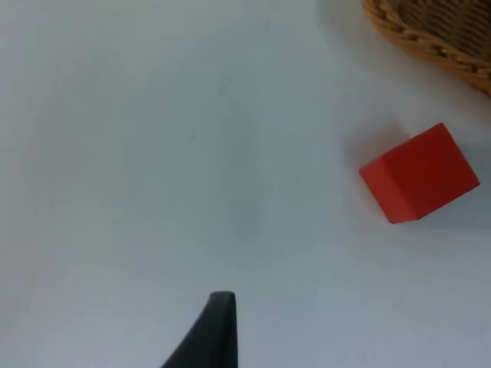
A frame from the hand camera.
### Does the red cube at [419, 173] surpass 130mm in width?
nope

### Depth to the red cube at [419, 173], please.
Close to 30.6cm.

